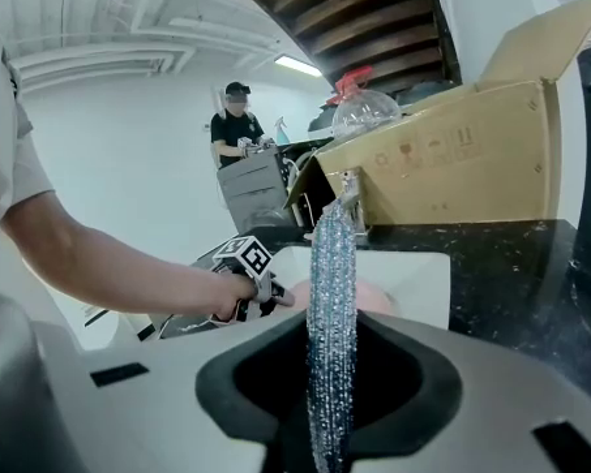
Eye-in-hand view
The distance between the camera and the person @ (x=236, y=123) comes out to 1.7 meters.
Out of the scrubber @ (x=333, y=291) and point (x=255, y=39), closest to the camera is the scrubber @ (x=333, y=291).
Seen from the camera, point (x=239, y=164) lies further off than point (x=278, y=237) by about 0.3 meters.
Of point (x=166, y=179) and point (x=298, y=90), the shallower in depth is point (x=166, y=179).
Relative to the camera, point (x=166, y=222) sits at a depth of 1.9 meters.
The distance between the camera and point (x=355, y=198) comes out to 0.4 meters.
